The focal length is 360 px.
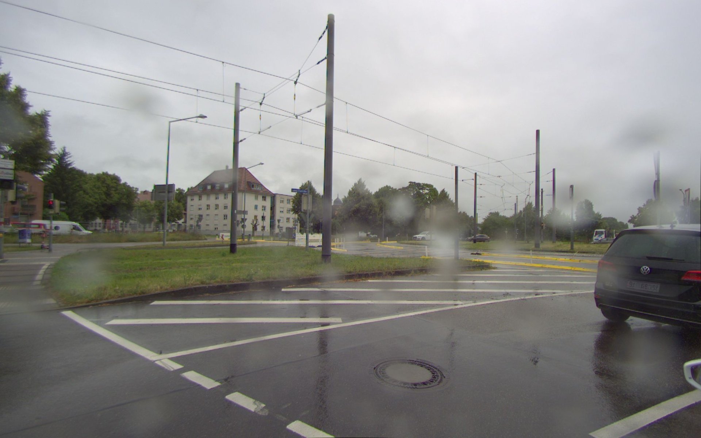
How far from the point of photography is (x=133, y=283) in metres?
6.72

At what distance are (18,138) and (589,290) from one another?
1189 inches

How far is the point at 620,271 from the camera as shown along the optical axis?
504cm

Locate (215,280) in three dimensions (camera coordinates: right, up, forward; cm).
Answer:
(-284, -117, 744)

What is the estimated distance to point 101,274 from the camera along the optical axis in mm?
9058

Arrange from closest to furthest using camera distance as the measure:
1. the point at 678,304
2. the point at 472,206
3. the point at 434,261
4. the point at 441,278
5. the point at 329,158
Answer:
the point at 678,304, the point at 441,278, the point at 434,261, the point at 329,158, the point at 472,206

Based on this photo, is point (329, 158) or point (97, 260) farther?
point (97, 260)

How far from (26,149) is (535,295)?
99.0 feet

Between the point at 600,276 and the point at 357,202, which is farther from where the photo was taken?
the point at 357,202

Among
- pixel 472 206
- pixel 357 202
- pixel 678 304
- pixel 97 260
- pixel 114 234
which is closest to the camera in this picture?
pixel 678 304

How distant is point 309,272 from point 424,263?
13.5ft

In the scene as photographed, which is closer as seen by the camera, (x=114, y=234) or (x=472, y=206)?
(x=114, y=234)

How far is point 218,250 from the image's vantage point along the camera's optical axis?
1890 cm

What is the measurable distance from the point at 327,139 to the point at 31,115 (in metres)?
23.4

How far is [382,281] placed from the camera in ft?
29.7

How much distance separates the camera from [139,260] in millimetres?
13635

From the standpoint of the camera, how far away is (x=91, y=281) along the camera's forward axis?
7.60 m

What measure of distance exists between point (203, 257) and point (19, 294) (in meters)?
8.15

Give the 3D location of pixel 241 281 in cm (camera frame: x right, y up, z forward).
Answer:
(-234, -120, 754)

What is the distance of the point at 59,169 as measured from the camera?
262ft

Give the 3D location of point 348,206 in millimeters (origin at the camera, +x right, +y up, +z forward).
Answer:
(-1008, 3001, 75589)

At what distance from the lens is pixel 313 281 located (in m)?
8.49

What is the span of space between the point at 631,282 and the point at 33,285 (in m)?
11.3
